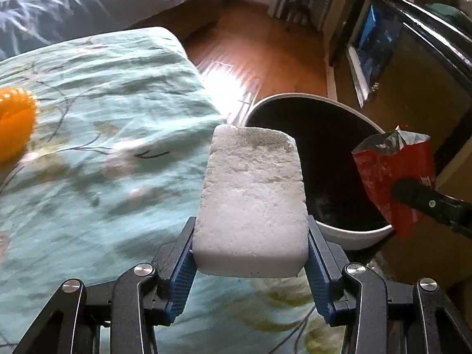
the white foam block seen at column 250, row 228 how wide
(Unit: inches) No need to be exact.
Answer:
2 in or so.
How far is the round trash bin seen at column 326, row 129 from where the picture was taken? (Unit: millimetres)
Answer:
Its depth is about 338 mm.
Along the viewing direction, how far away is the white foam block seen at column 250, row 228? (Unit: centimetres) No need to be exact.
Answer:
About 10 cm from the camera.
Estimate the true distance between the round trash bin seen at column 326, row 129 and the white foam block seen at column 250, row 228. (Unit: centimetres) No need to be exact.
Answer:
Looks like 27 cm.
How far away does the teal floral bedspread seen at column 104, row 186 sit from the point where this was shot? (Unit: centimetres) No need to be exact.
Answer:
About 15 cm from the camera.
